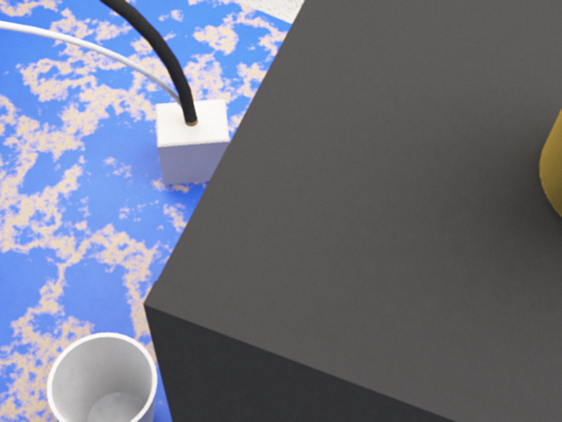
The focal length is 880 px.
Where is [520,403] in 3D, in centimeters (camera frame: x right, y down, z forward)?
(9.2, 7.4, 34.0)

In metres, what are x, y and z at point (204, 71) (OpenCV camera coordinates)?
(-0.088, -0.159, 1.009)

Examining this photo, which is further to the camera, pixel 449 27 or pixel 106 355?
pixel 106 355

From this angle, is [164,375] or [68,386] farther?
[68,386]

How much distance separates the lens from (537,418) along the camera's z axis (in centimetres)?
33.7

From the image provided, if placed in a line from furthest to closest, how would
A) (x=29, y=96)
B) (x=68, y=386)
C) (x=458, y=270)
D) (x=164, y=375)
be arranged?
1. (x=29, y=96)
2. (x=68, y=386)
3. (x=164, y=375)
4. (x=458, y=270)

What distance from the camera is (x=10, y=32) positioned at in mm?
1033

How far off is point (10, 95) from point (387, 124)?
2.226ft

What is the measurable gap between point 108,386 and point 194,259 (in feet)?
1.50

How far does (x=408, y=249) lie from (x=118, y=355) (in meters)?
0.44

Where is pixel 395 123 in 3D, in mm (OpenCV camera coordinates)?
(53, -41, 411)

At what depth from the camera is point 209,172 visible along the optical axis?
36.01 inches

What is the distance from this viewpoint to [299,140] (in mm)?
404

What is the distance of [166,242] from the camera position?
2.919ft

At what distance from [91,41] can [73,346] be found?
437 mm

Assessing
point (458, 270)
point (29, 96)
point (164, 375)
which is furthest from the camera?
point (29, 96)

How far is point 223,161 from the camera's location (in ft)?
1.30

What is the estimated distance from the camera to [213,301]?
0.36m

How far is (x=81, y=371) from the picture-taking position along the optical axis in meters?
0.75

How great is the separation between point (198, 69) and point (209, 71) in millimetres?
14

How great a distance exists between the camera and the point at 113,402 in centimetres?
79.6

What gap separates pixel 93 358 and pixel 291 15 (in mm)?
1318
